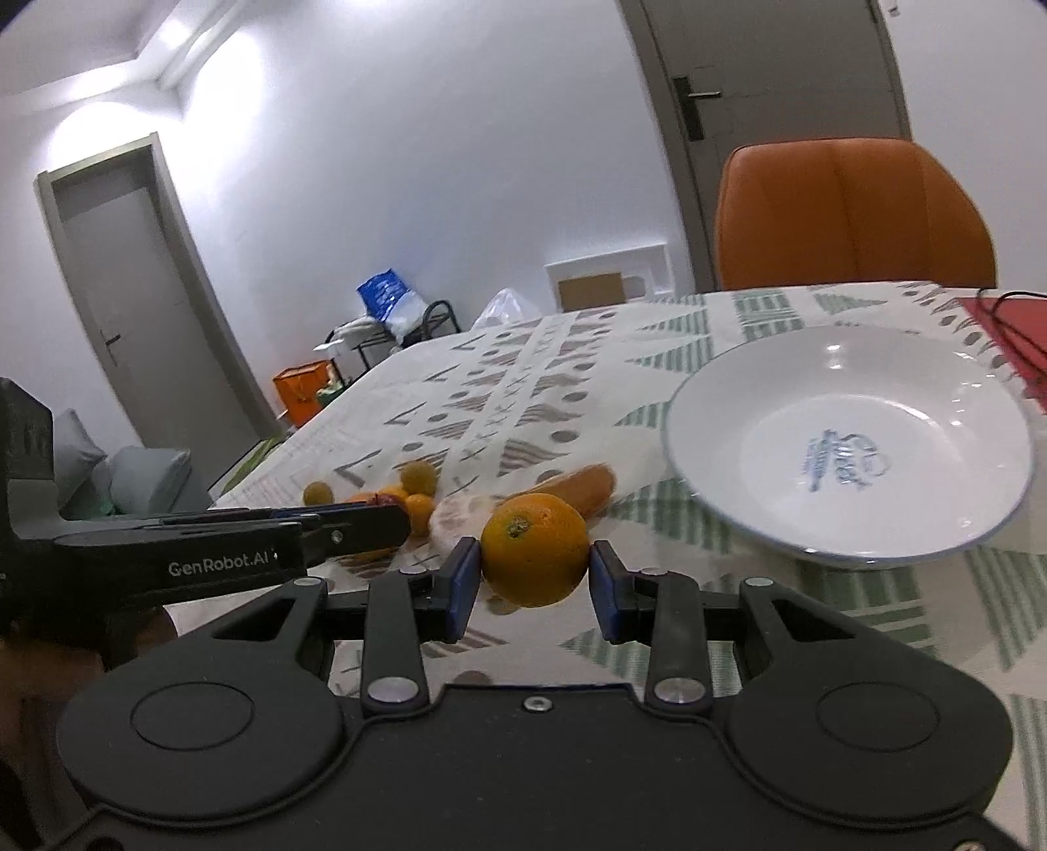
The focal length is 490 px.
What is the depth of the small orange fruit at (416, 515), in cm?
30.3
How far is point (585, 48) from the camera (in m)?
1.283
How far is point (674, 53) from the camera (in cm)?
120.4
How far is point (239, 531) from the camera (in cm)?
11.3
